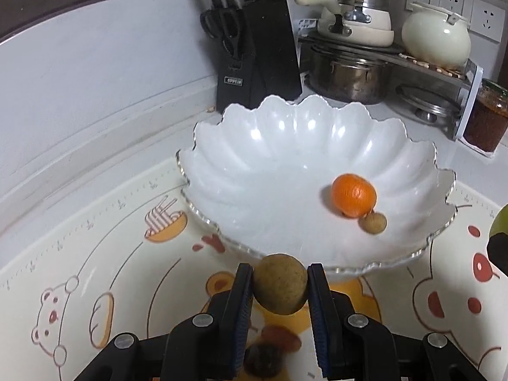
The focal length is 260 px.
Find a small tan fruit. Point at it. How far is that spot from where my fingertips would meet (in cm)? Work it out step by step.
Where the fingertips would meet: at (279, 272), depth ≈ 13.1 cm
Small tan fruit: at (373, 223), depth ≈ 24.6 cm
Ahead = object depth - fingertip depth = 24.6 - 13.1 = 11.5 cm
Right of the fingertips ≈ 9.2 cm
Down from the fingertips ≈ -1.6 cm
Distance = √(ahead² + right² + down²) = √(11.5² + 9.2² + (-1.6)²) = 14.8 cm
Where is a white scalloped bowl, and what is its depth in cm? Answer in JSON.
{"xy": [249, 153], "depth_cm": 33.0}
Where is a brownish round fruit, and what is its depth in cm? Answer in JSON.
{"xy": [281, 284], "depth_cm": 10.7}
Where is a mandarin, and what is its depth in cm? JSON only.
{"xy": [354, 195], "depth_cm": 24.8}
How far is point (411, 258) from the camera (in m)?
0.157
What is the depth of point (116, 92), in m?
0.330
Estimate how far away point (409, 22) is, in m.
0.401
